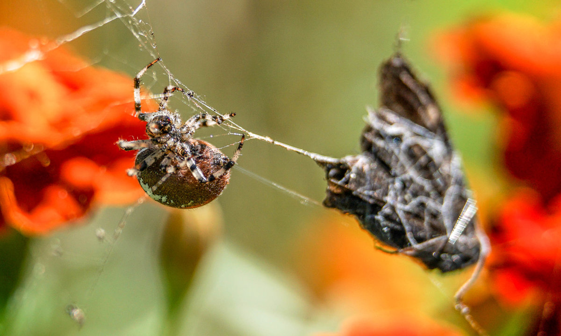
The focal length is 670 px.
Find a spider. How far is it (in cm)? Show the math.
Position in the image: (178, 154)
Edge pixels: (134, 77), (205, 203)
Size in the image = sqrt((205 - 134)^2 + (203 - 77)^2) = 145 px
Actual size: about 2.2 cm
Distance = focal length * actual size / size in the image = 670 * 2.2 / 145 = 10.2 cm
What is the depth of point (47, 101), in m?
0.119
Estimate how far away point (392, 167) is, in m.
0.111
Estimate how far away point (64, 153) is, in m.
0.116
